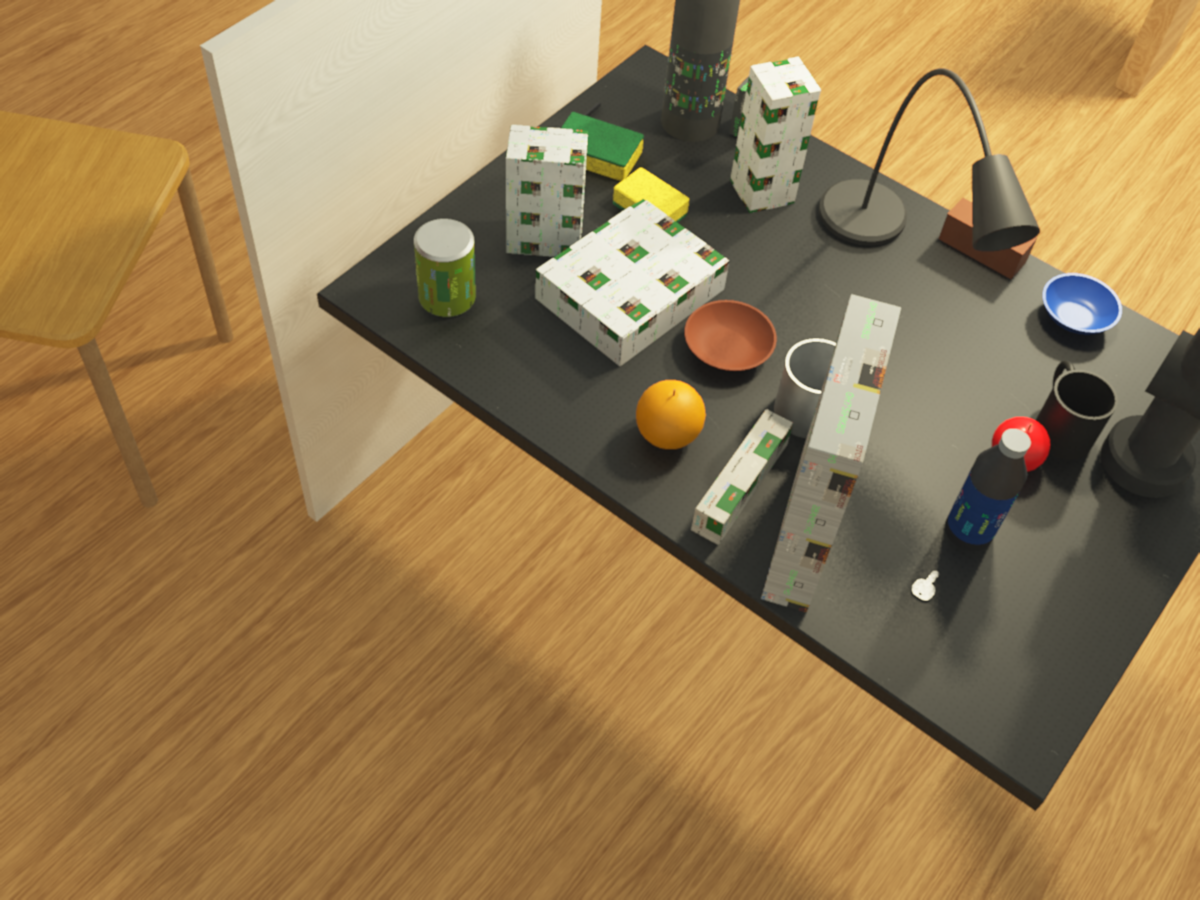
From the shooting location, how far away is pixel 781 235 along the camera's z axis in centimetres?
182.5

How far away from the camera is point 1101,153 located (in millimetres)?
2940

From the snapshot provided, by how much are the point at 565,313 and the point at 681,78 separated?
1.343 feet

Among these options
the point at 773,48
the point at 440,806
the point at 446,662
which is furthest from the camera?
the point at 773,48

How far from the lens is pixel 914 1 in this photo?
3.235m

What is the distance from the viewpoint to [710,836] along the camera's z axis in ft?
6.488

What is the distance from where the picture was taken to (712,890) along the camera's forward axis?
1.930 metres

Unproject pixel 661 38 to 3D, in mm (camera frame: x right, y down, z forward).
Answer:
(145, -969, 3096)

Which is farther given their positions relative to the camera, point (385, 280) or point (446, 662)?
point (446, 662)

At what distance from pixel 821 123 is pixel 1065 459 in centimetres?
152.3

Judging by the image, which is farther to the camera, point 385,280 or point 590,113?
point 590,113

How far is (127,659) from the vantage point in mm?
2095

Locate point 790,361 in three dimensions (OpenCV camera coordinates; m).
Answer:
(0.232, -0.108, 1.603)

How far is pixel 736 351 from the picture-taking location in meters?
1.691

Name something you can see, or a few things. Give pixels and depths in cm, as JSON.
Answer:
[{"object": "can", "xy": [445, 267], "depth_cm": 162.5}]

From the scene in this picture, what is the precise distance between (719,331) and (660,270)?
110 millimetres

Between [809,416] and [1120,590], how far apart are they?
1.339 feet

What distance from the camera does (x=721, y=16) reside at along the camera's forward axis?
1.758 meters
